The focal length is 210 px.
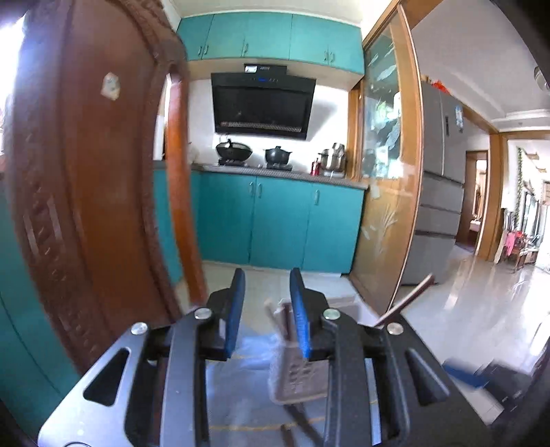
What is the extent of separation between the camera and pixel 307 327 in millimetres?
71

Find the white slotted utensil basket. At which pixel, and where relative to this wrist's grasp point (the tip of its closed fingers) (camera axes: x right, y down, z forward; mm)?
(297,378), offset (43, 179, 96)

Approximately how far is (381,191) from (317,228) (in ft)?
1.881

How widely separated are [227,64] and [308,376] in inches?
84.79

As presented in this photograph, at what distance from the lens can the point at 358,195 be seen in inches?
60.43

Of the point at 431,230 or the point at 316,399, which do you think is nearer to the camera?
the point at 316,399

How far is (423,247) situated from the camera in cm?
140.8

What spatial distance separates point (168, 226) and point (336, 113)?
190.9 centimetres

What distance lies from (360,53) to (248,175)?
1.585 metres

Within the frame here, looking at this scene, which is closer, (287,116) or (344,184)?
(344,184)

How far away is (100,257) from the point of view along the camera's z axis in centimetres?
13.3

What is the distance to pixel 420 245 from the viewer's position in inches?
55.38

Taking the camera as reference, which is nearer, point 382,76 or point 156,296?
point 156,296

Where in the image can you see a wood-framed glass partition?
(388,172)

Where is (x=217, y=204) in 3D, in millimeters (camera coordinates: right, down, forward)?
(-374, -131, 1581)

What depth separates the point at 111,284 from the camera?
0.461ft

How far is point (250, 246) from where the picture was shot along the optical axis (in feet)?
5.403

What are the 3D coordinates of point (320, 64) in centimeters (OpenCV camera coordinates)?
(47.0, -134.7, 140.5)

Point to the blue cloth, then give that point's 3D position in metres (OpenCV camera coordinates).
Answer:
(240, 389), at (-0.042, 0.275, 0.263)

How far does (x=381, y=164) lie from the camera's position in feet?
4.336
